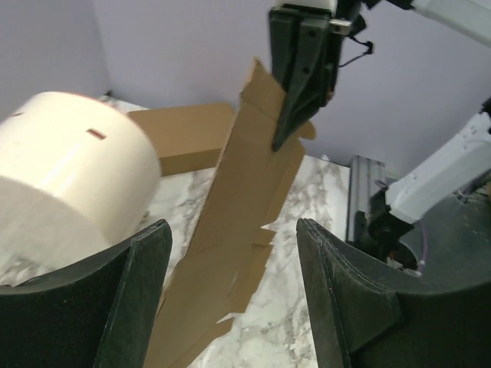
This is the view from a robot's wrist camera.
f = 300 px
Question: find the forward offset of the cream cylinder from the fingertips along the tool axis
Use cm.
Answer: 17.4 centimetres

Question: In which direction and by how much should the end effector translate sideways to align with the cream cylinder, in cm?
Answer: 19.7 centimetres left

